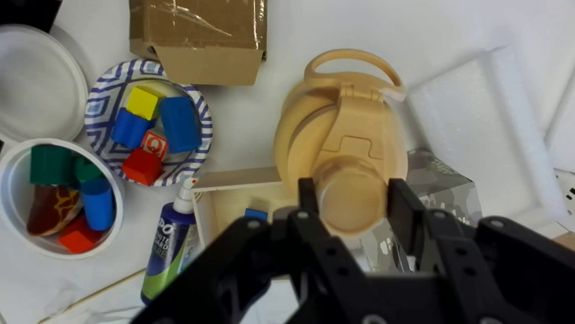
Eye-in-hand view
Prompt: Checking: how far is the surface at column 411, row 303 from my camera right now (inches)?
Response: roughly 3.4 in

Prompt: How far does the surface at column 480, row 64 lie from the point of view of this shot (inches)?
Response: roughly 14.5 in

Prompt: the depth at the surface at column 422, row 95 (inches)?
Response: roughly 14.7 in

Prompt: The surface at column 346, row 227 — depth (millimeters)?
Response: roughly 169 mm

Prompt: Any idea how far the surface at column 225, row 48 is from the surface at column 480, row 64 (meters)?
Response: roughly 0.282 m

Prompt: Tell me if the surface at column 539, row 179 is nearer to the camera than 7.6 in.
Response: no

